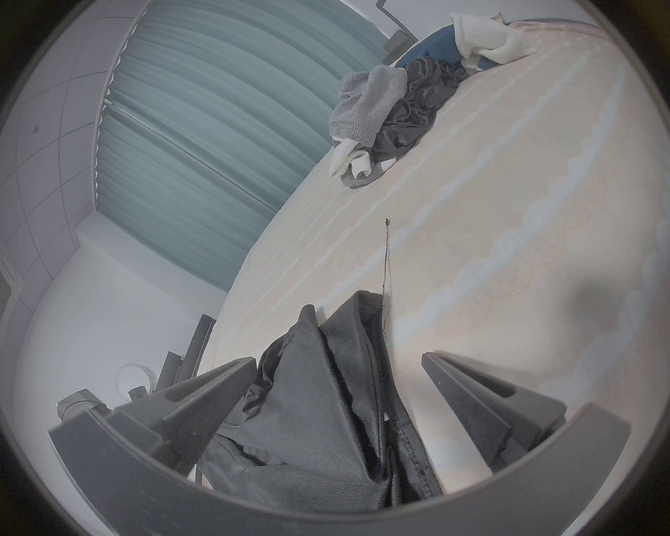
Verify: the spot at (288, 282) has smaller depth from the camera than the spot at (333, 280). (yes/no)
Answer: no
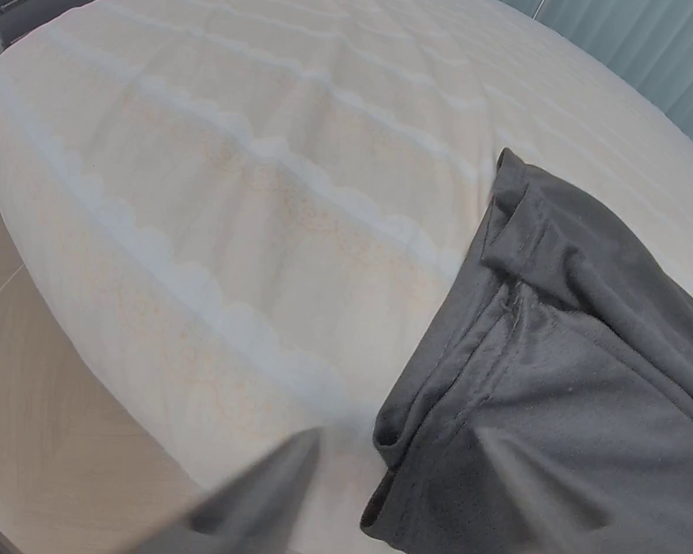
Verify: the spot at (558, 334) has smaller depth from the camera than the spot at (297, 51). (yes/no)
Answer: yes
